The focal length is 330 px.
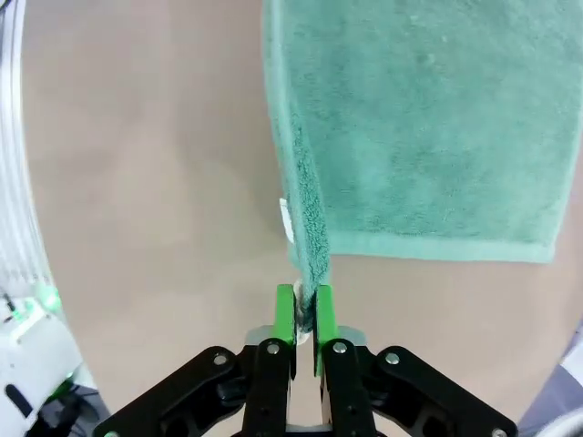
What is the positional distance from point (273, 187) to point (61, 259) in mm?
217

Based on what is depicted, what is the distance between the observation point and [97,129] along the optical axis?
0.214 meters

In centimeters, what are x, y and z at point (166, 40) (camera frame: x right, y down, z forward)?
(-8.7, -12.7, 19.1)

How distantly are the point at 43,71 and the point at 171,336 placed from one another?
264 millimetres

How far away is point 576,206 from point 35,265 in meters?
0.717

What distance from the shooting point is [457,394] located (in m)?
0.081

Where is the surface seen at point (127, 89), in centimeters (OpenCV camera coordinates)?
(-11.9, -9.8, 20.3)

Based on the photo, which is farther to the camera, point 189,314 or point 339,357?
point 189,314

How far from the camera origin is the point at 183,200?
23.5 cm

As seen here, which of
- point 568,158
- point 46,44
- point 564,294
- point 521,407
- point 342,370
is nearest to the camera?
point 342,370

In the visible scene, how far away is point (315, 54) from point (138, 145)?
14.0cm

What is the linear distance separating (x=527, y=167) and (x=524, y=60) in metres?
0.087

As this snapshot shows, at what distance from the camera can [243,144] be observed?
0.219 meters

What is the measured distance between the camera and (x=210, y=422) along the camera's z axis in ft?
0.311

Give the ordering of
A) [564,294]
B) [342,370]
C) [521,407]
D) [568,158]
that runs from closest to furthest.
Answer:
[342,370]
[568,158]
[564,294]
[521,407]

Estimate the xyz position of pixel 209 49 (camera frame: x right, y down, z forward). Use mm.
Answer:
(-55, -117, 194)

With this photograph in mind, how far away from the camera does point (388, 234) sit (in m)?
0.241

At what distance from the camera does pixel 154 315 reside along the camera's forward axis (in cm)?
27.7

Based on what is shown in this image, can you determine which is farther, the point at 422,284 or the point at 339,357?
the point at 422,284

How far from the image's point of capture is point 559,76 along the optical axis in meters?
0.186

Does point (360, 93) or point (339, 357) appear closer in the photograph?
point (339, 357)

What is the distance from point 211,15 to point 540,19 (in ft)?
0.831

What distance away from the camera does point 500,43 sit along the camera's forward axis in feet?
0.598
